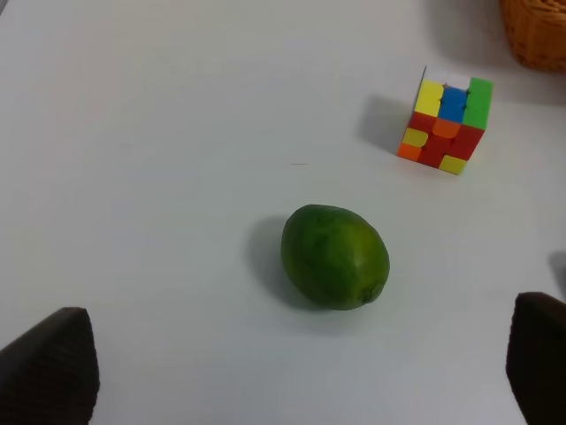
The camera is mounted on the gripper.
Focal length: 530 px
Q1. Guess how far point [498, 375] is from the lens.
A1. 256 mm

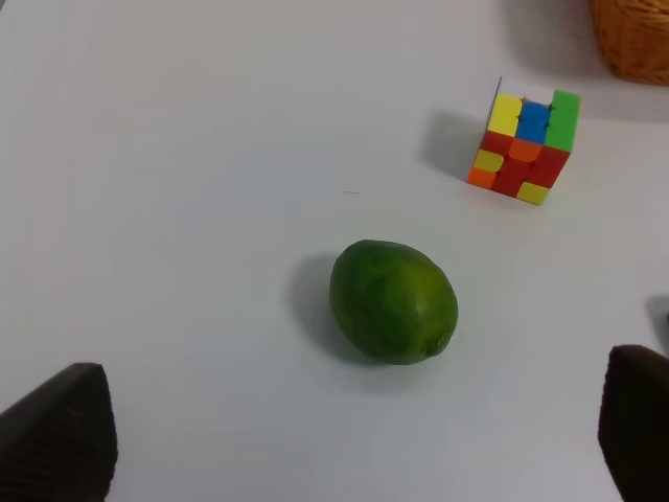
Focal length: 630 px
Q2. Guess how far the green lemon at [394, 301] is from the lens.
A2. 272 mm

